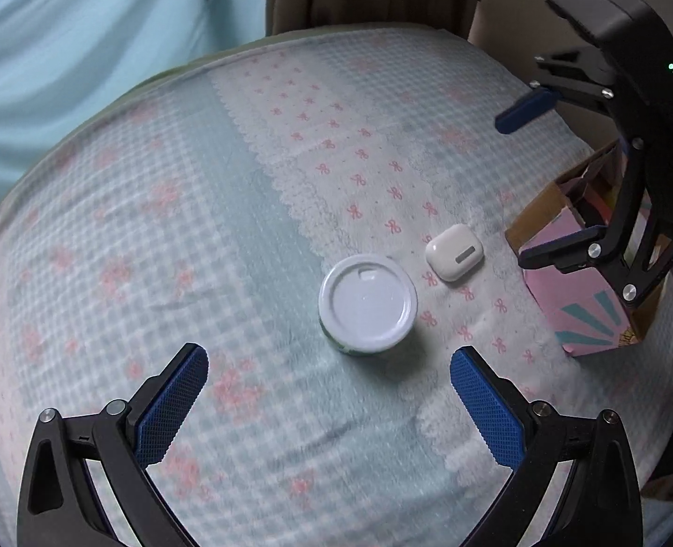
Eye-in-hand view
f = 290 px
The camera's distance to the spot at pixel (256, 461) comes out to 0.197 m.
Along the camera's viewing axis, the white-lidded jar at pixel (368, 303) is 0.203 m out.
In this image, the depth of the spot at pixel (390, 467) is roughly 0.203 m.
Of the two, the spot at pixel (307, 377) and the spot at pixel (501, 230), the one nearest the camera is the spot at pixel (307, 377).
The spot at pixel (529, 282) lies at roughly 0.270 m from the camera.
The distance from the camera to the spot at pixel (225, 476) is 0.187 m.
